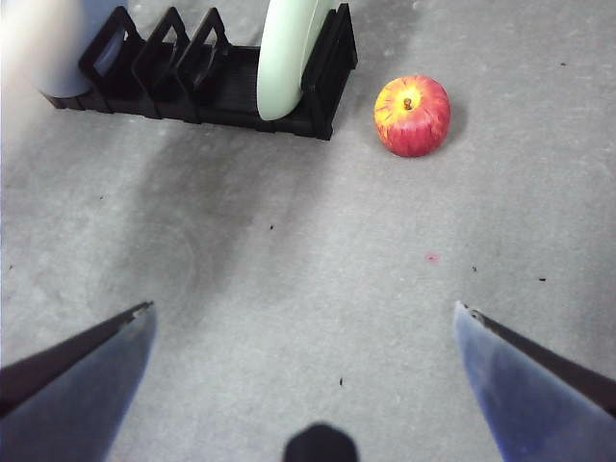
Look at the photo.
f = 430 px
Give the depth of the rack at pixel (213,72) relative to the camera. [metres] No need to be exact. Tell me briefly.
From where the picture was taken, the rack at pixel (213,72) is about 0.54 m away.
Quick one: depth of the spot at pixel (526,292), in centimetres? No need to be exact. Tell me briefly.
The spot at pixel (526,292) lies at roughly 36 cm from the camera.
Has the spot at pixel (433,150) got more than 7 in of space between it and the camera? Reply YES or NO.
YES
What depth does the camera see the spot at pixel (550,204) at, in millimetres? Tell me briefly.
The spot at pixel (550,204) has a depth from the camera of 385 mm.
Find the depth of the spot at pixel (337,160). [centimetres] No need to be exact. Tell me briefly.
The distance between the lens and the spot at pixel (337,160) is 46 cm.
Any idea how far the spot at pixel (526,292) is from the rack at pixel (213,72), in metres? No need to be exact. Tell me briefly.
Going straight from the spot at pixel (526,292) to the rack at pixel (213,72) covers 0.42 m.
